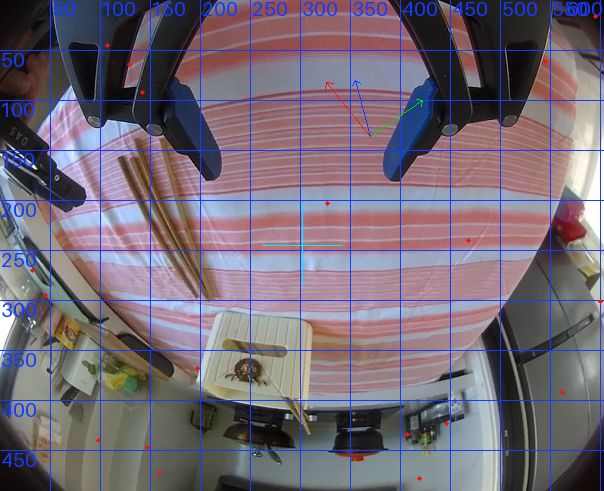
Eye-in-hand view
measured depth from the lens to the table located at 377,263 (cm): 25.5
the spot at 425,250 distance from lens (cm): 23.6
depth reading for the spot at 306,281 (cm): 28.4
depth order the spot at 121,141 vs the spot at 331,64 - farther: spot at 121,141
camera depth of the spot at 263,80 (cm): 14.1
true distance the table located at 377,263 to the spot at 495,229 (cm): 15.5
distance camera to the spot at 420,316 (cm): 32.0
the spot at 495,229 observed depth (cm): 20.6
